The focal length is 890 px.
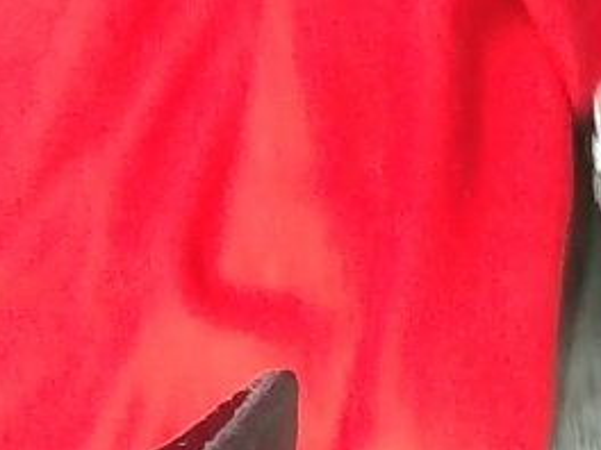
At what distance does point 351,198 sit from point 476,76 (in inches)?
1.85

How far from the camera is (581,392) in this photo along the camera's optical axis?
0.773 feet

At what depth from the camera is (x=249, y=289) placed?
258 mm

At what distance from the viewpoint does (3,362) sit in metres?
0.303

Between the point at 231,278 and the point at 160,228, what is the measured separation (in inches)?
1.10

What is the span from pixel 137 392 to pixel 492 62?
0.145 meters

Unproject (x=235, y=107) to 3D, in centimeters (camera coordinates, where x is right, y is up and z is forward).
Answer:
(-1.7, 3.2, 25.9)

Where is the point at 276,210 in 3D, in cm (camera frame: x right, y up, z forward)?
(-0.6, 0.4, 25.2)

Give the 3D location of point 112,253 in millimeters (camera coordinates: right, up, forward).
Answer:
(-55, -9, 281)

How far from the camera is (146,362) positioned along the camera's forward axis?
277 millimetres

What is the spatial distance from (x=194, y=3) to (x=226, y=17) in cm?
1.0

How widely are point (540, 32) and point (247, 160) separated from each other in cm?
8.8

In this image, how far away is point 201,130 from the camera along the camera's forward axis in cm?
26.3

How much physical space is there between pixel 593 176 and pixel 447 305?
5.2cm

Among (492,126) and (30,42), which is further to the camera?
(30,42)

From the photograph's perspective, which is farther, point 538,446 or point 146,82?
point 146,82

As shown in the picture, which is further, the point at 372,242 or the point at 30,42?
the point at 30,42

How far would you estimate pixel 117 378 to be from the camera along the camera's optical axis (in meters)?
0.284

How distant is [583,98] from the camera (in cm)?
22.5

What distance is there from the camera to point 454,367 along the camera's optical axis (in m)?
0.239

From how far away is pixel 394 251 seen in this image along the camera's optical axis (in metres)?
0.240
